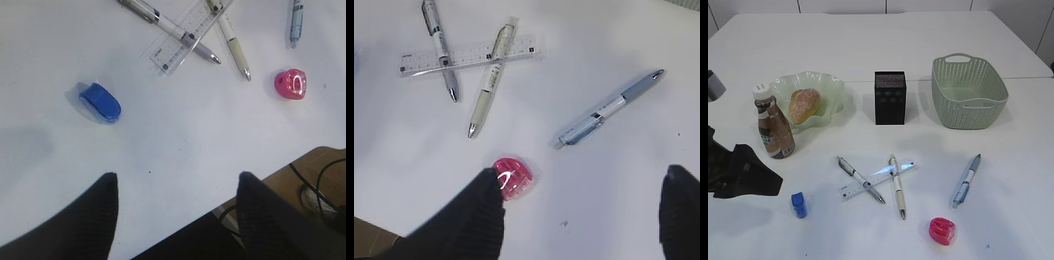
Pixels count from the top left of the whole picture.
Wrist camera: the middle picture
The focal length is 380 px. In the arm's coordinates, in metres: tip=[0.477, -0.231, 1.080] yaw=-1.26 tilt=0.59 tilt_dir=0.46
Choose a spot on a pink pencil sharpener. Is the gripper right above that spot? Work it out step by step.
Pink pencil sharpener: at (512, 178)
Where the gripper would land: (599, 163)
Offset right in the picture ~ -0.090 m
Offset up in the picture ~ -0.013 m
Picture right, in the arm's axes = (cos(yaw), sin(yaw)) = (cos(-1.26), sin(-1.26)) = (0.306, -0.952)
Picture up, in the arm's axes = (-sin(yaw), cos(yaw)) = (0.952, 0.306)
Move = offset right * picture right + offset up * picture up = -0.090 * (0.306, -0.952) + (-0.013) * (0.952, 0.306) = (-0.040, 0.082) m
New position = tip + move = (0.477, -0.231) + (-0.040, 0.082) = (0.437, -0.149) m
Distance to move = sqrt((-0.040)**2 + 0.082**2) = 0.091 m
Lined up (within 0.02 m)? 0.091 >= 0.02, so no
